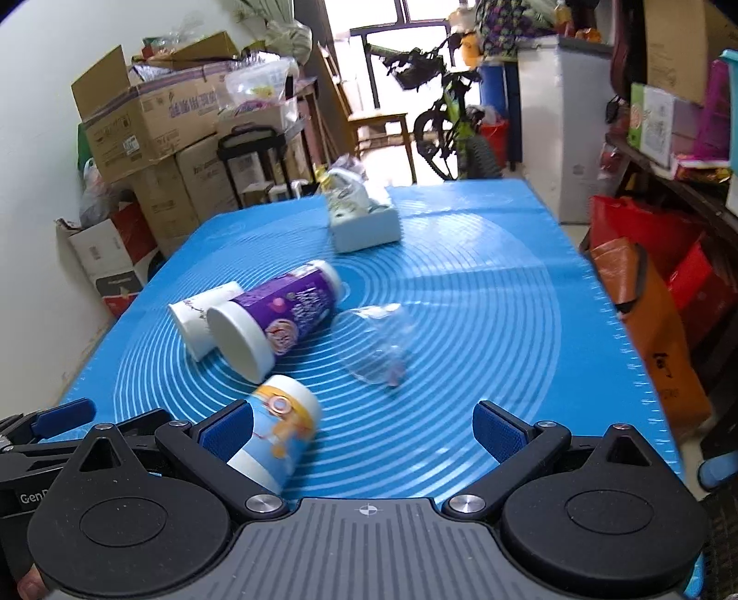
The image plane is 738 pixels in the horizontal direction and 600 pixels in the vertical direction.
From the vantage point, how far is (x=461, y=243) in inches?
16.66

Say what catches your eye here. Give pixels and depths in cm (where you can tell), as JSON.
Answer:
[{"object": "tall purple-labelled cup", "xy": [276, 318], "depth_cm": 27.9}, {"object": "small white paper cup", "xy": [200, 318]}, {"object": "light-blue cartoon-print cup", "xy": [276, 429], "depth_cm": 20.1}, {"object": "pale tissue box", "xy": [364, 221], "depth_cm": 42.0}, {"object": "clear plastic cup", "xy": [376, 344]}]

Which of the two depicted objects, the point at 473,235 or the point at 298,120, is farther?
the point at 298,120

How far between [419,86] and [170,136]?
1030 mm

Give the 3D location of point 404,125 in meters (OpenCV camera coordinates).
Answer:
(0.192, -1.043, 1.606)

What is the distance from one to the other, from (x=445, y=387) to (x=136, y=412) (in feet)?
1.005

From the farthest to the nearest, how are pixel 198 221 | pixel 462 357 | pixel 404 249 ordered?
pixel 198 221 > pixel 404 249 > pixel 462 357

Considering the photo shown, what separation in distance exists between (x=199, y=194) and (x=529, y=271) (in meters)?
0.857

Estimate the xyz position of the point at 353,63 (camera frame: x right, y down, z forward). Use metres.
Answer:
(-0.111, -2.033, 2.137)

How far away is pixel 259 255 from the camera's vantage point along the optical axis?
1.624 ft

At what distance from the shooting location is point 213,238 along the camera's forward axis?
0.590 meters

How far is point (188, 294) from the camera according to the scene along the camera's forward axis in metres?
0.450

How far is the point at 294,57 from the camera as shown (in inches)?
51.39

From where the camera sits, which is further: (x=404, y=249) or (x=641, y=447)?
(x=404, y=249)

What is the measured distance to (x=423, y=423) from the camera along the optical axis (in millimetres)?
243

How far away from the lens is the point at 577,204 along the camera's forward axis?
1.180 m

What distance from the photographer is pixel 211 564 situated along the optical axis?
0.128 feet

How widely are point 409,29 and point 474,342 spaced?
292.4cm
